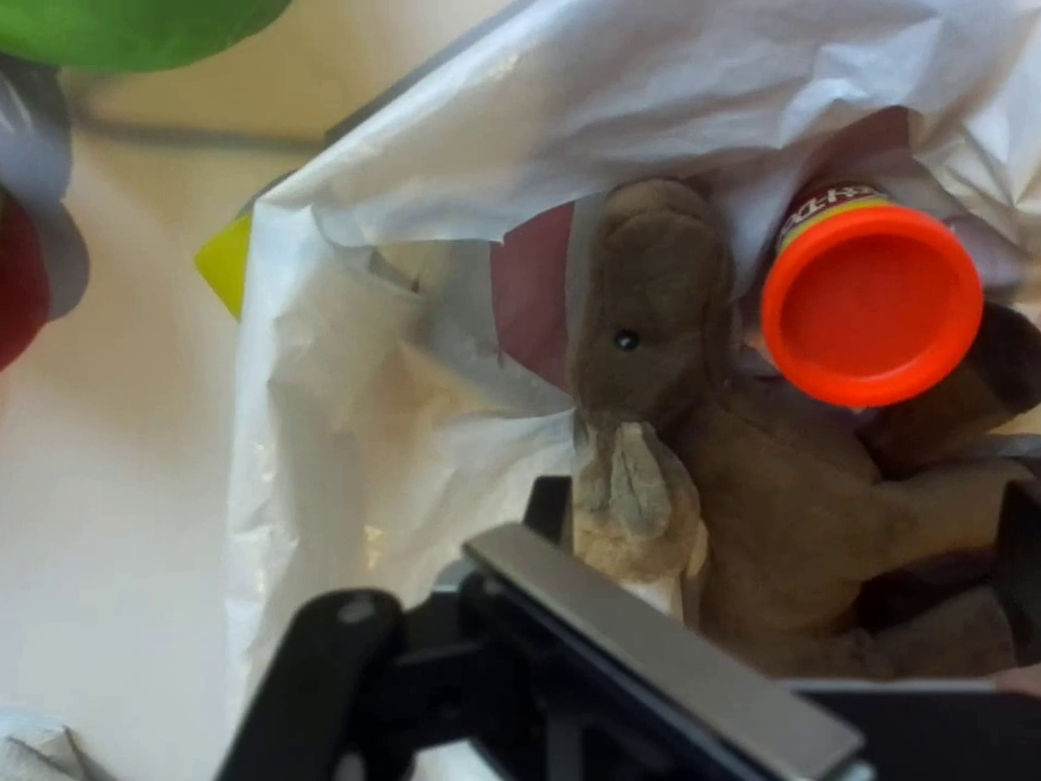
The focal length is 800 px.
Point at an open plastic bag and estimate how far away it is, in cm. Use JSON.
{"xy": [309, 435], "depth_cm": 18.8}
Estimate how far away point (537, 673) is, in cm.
9.7
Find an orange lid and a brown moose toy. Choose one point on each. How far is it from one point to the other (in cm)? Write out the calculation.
Orange lid: at (871, 306), depth: about 19.0 cm
Brown moose toy: at (785, 499), depth: about 22.5 cm
Offset across the image: about 5.3 cm
Depth offset = 22.5 - 19.0 = 3.5 cm
Straight-line distance = sqrt(offset across the image^2 + depth offset^2) = sqrt(5.3^2 + 3.5^2) = 6.4 cm
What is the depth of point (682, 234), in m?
0.188
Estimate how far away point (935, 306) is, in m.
0.188
